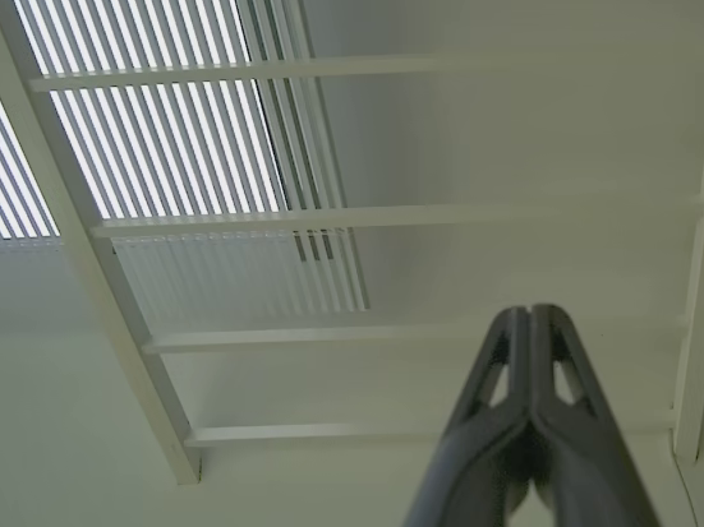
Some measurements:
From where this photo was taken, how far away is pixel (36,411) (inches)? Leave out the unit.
49.4

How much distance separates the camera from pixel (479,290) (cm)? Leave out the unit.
107.9

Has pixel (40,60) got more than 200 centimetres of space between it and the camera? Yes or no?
no

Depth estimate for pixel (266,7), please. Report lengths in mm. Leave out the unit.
806

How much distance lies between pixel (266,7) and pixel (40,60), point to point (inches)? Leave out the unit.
11.2

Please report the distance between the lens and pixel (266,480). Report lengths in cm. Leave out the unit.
109.4

